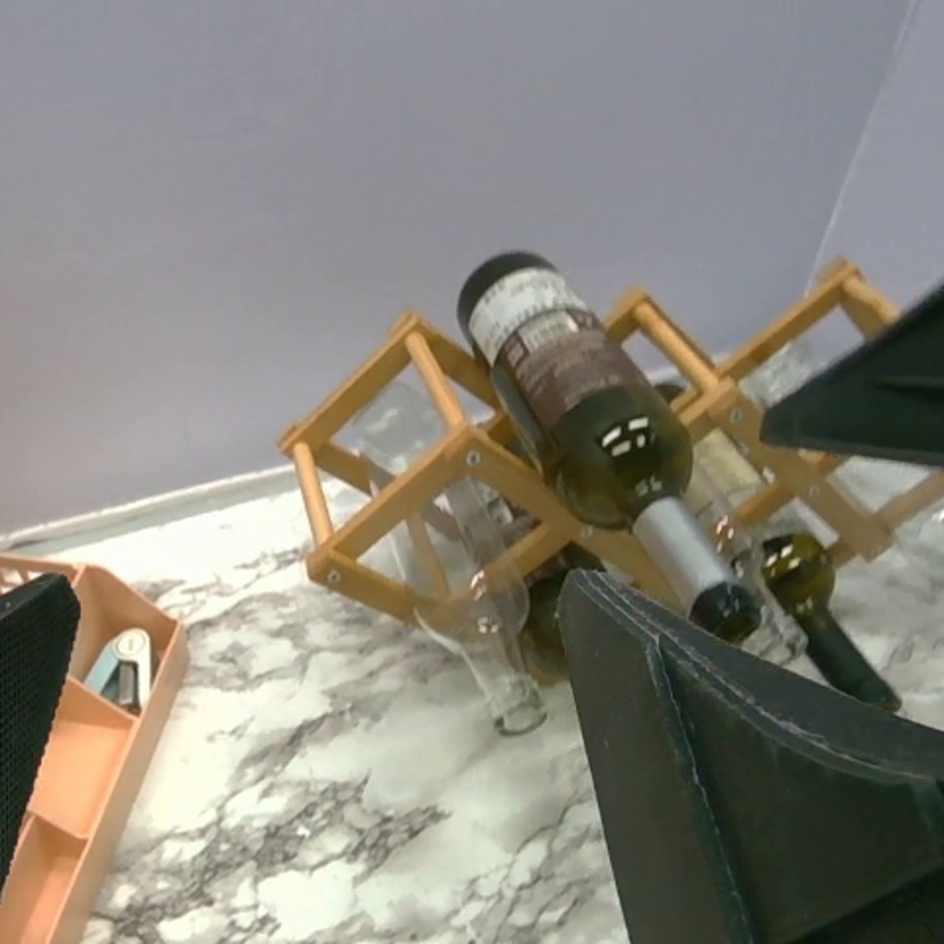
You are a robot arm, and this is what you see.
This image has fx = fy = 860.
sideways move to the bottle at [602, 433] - Right 13.1 cm
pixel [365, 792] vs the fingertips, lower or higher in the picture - Lower
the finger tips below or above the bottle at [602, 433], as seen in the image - Below
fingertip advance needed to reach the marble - 9.9 cm
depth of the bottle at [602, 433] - 42.3 cm
